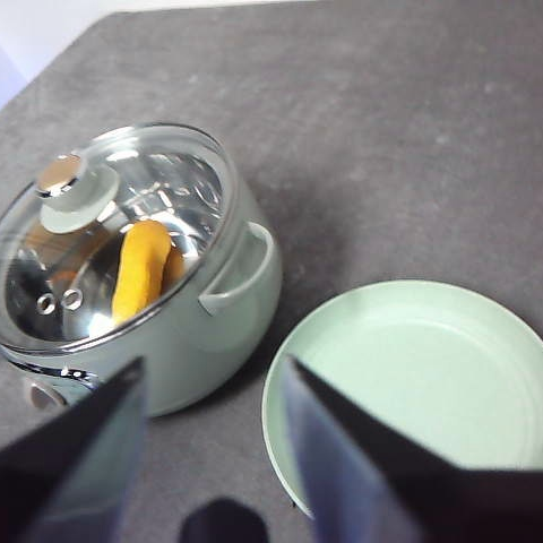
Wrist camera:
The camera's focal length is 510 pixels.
Q1. The plate located at column 429, row 355, the lid located at column 44, row 277: which is nearer to the fingertips? Tell me briefly.
A1. I'd say the plate.

